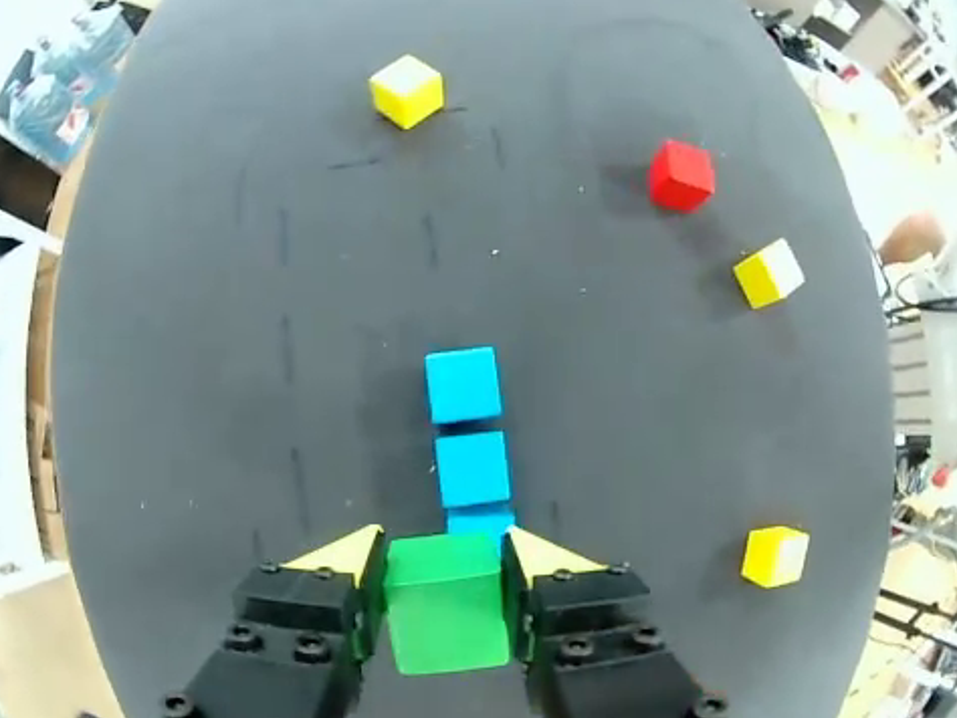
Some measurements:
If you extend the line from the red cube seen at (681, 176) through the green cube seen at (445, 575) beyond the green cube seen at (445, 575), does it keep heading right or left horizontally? left
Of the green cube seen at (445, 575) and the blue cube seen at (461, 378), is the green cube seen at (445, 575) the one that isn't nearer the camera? no
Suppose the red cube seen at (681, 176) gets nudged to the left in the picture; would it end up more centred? yes
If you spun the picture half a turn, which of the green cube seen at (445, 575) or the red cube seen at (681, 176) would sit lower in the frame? the red cube
